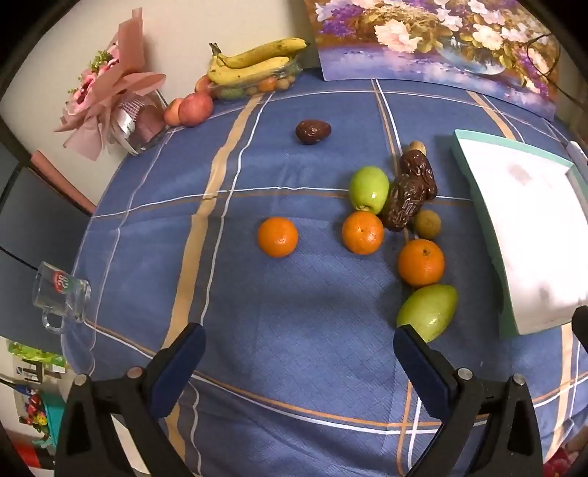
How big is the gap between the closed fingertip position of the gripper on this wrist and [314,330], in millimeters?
54

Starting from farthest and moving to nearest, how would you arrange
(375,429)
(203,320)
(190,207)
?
(190,207), (203,320), (375,429)

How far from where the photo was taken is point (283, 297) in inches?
7.62

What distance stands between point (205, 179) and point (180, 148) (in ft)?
0.496

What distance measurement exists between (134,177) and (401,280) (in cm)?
51.3

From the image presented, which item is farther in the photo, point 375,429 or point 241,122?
point 241,122

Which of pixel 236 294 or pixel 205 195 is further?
pixel 205 195

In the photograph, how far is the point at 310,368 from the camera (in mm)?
165

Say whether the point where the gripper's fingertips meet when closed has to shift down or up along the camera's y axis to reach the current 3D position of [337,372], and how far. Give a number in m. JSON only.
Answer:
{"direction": "down", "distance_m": 0.055}

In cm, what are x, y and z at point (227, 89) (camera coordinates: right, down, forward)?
(-14.1, -33.9, 34.4)

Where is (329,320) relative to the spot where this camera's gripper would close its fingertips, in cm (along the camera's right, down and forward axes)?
(2.6, 1.6, 4.7)

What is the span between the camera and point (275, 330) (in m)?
0.184

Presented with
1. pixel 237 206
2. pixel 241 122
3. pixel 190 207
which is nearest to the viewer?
pixel 237 206

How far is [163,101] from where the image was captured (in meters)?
0.382

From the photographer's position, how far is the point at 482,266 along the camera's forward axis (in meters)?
0.157

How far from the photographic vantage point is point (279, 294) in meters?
0.196

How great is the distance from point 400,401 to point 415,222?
15.0 centimetres

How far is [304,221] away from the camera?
8.57 inches

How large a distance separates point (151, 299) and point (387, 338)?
256 millimetres

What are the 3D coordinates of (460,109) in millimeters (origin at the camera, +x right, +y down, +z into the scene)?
(264, -241, 232)

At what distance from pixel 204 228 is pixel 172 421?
225mm

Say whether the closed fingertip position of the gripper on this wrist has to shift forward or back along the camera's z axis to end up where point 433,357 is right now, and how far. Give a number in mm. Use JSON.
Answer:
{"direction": "back", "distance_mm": 60}

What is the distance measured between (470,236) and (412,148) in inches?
4.46

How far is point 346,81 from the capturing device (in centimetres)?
31.8

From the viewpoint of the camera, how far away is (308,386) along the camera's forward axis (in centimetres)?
15.9

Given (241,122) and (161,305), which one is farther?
(241,122)

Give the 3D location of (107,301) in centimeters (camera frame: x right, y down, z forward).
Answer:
(-29.5, 6.7, 25.3)
